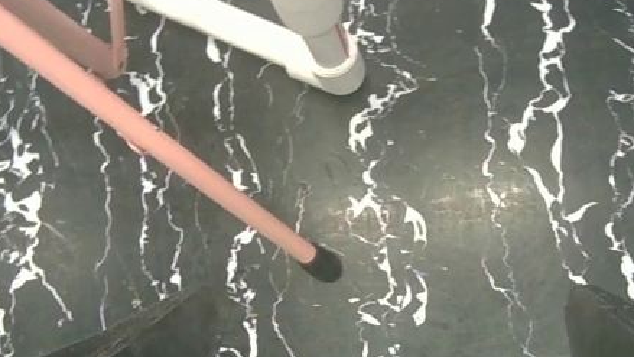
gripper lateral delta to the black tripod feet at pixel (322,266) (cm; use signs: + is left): 4.6
